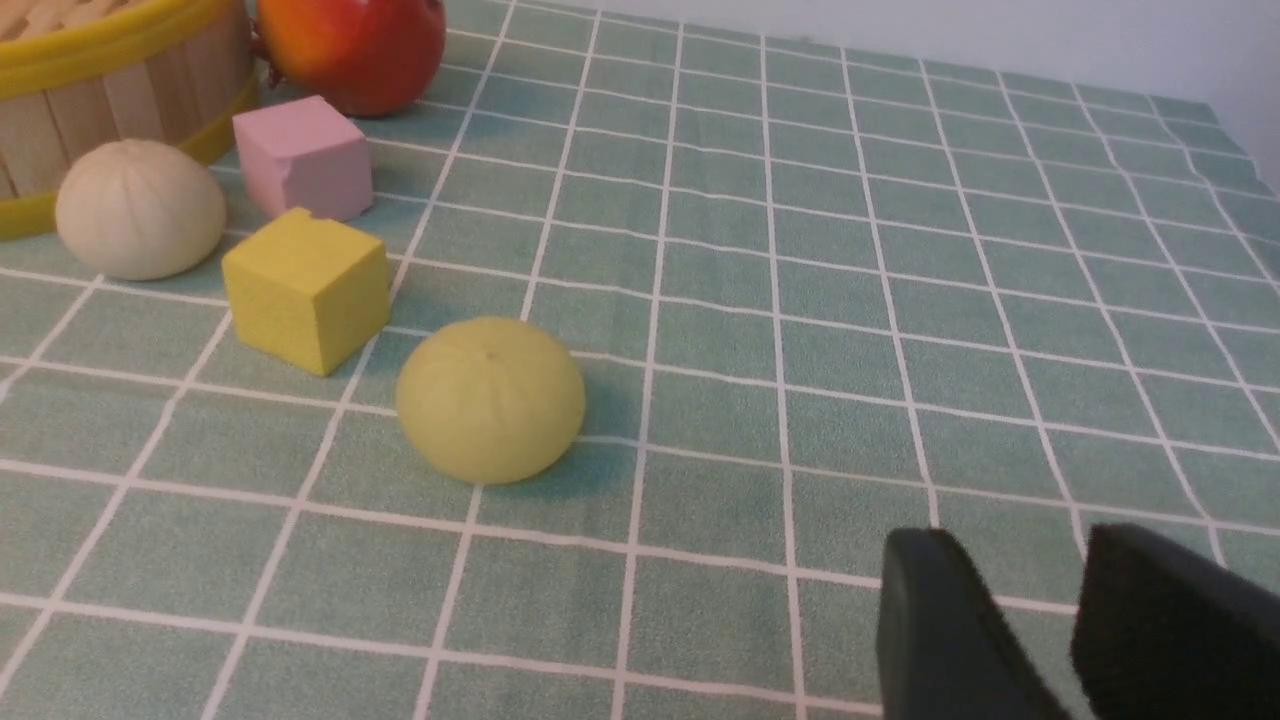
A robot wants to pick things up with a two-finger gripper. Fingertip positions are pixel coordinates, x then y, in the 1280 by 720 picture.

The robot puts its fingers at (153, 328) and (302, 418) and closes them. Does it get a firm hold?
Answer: No

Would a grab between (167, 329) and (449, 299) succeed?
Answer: Yes

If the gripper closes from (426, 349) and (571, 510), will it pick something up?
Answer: Yes

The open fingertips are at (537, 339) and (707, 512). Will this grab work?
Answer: No

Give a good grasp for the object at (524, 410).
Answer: [[362, 421], [615, 423]]

